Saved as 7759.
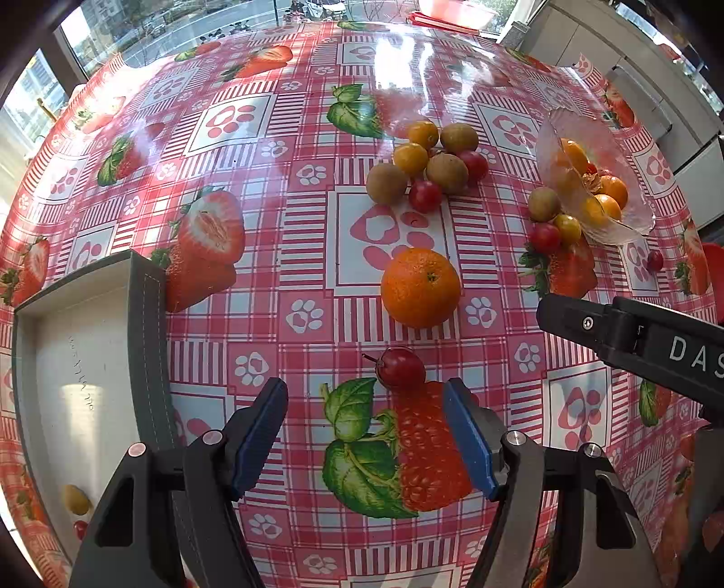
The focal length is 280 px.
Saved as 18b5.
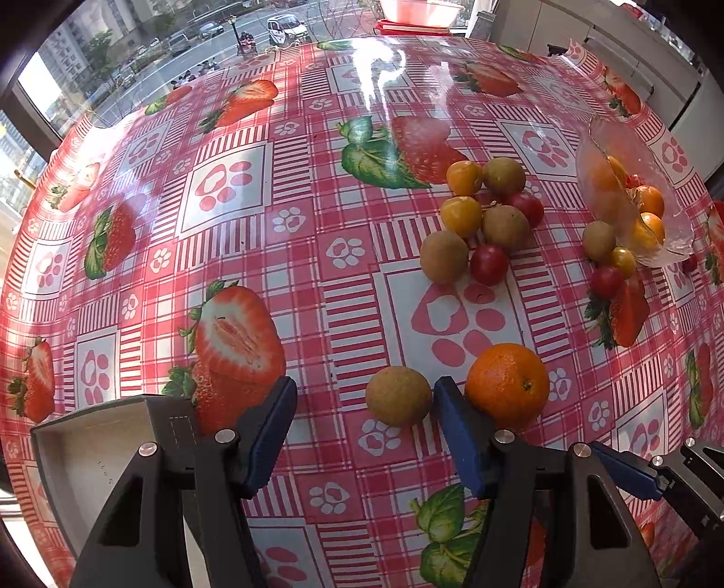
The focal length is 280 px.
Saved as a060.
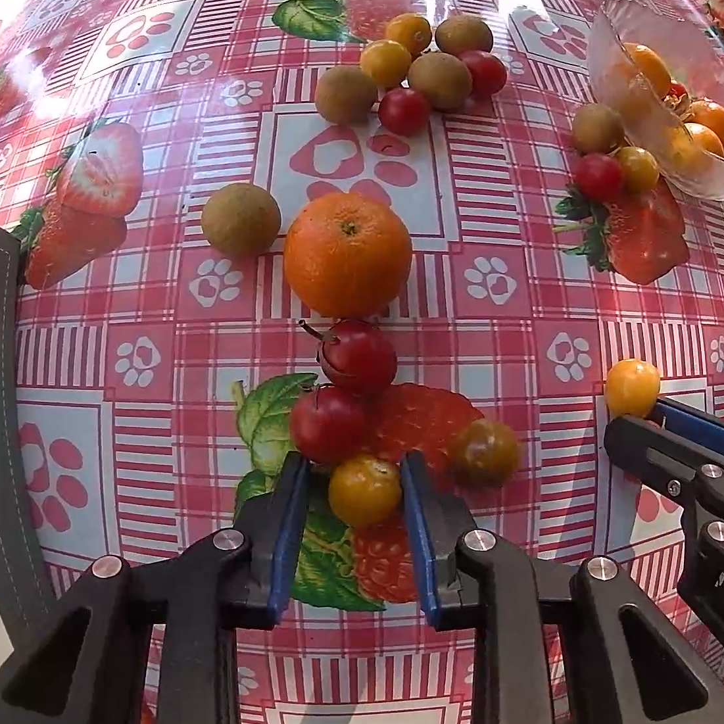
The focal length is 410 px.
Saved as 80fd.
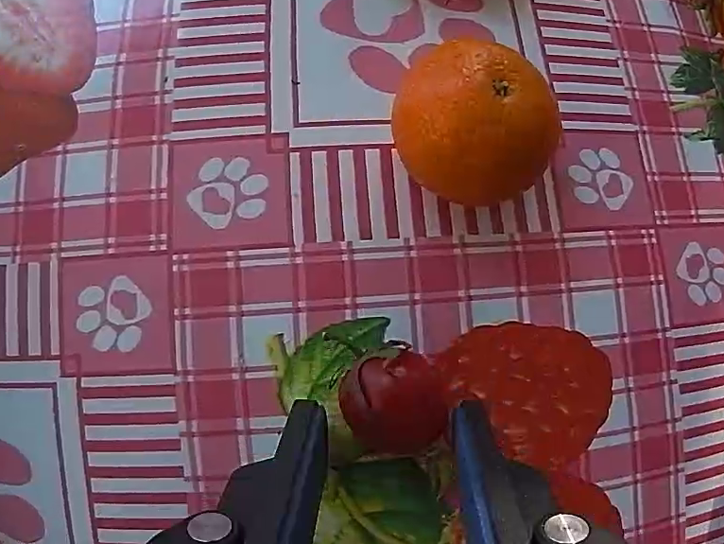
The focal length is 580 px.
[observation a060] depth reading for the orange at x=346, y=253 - 4.2 inches
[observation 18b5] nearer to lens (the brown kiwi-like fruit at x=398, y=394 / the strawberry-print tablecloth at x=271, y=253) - the brown kiwi-like fruit
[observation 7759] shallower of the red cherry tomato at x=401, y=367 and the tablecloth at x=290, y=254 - the red cherry tomato
